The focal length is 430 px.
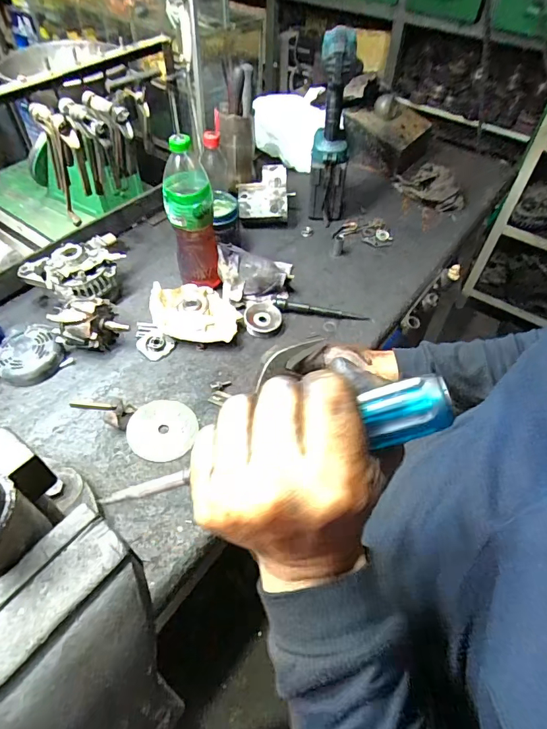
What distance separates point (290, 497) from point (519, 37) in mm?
1795

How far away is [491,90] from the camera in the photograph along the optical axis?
5.504 feet

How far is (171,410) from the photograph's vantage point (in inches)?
26.10

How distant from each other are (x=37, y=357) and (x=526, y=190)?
1.60m

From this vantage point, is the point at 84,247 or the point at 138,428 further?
the point at 84,247

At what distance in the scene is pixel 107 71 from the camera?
663 mm

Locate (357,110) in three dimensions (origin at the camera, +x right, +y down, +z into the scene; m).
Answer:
(0.209, -0.631, 1.075)

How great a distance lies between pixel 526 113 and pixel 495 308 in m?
0.74

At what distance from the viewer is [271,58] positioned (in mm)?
1589

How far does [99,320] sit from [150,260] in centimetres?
21.6

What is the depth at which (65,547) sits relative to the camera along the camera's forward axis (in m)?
0.28

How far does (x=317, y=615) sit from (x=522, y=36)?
1.81 meters

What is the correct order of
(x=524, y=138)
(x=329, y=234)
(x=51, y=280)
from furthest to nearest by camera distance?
(x=524, y=138) → (x=329, y=234) → (x=51, y=280)

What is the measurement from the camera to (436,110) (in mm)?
1711

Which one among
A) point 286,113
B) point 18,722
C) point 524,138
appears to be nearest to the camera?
point 18,722

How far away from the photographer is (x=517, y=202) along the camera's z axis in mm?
1533

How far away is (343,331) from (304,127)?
664mm

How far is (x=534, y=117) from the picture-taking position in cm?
166.2

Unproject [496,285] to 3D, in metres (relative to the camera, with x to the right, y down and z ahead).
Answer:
(0.892, -0.317, 1.729)

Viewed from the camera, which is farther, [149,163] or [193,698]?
[193,698]

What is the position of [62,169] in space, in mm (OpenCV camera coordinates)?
(-333, -308, 682)

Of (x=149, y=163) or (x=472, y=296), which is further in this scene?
(x=472, y=296)

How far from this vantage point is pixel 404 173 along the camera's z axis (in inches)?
42.36
